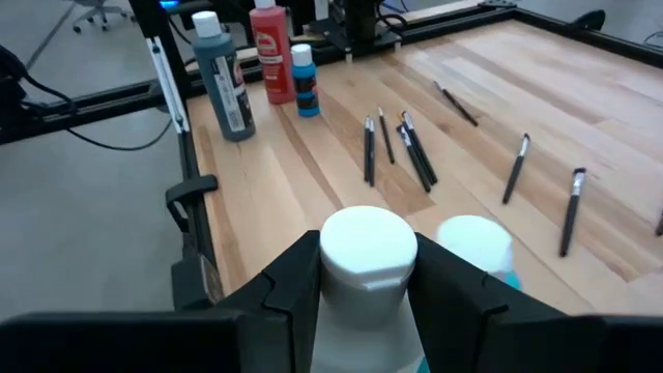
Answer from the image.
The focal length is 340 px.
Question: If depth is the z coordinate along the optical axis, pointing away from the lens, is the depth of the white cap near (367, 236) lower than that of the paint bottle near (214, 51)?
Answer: yes

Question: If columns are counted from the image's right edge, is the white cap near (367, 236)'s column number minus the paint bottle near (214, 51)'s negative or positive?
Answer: negative

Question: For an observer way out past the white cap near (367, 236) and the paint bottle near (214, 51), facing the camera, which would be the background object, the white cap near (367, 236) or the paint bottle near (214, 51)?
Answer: the white cap

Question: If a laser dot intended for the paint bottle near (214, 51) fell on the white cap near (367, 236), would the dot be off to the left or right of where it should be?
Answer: right

